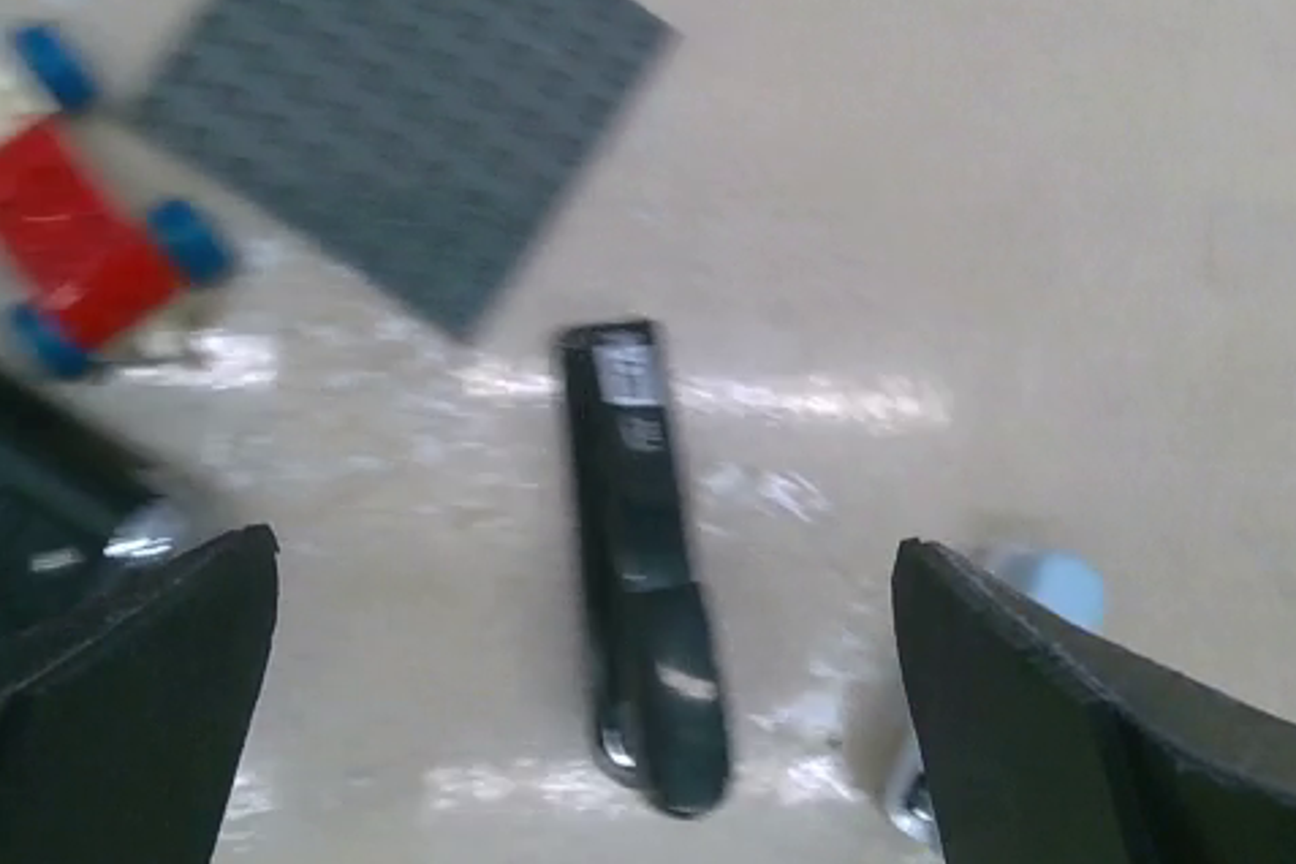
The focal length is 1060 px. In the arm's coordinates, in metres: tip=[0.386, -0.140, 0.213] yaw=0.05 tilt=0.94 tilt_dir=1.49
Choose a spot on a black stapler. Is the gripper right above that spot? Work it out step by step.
Black stapler: pixel (639, 555)
Where the gripper would land: (495, 509)
Gap right in the picture ≈ 0.039 m
Gap up in the picture ≈ -0.011 m
Picture right, in the arm's axes = (cos(yaw), sin(yaw)) = (cos(0.05), sin(0.05)) = (0.999, 0.050)
Picture up, in the arm's axes = (-sin(yaw), cos(yaw)) = (-0.050, 0.999)
Move = gap right · picture right + gap up · picture up = 0.039 · (0.999, 0.050) + (-0.011) · (-0.050, 0.999) = (0.040, -0.009) m
Target = tip + move = (0.386, -0.140) + (0.040, -0.009) = (0.426, -0.149) m
Distance to move = √(0.040² + (-0.009)²) = 0.041 m
Lined up (within 0.02 m)? 0.041 ≥ 0.02, so no
